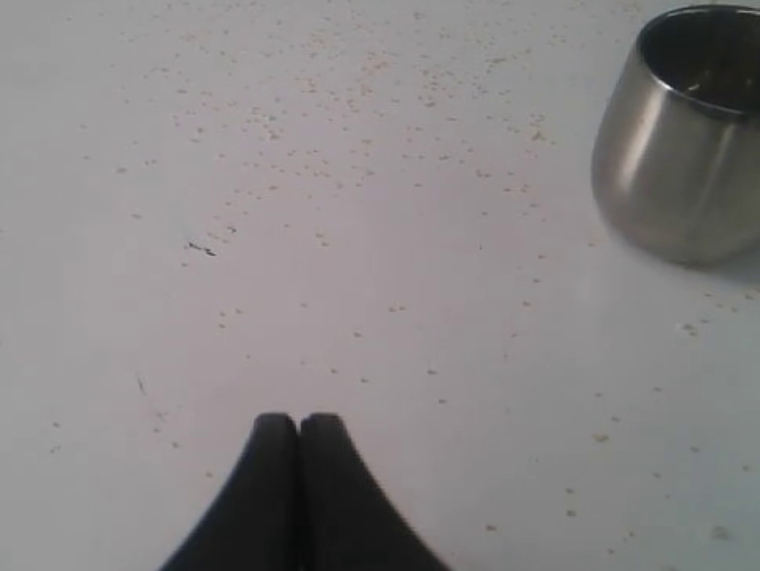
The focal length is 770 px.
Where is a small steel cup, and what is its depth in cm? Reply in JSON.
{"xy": [690, 162], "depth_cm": 25.4}
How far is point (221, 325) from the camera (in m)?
0.288
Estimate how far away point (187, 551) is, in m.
0.079
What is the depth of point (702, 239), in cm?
27.2
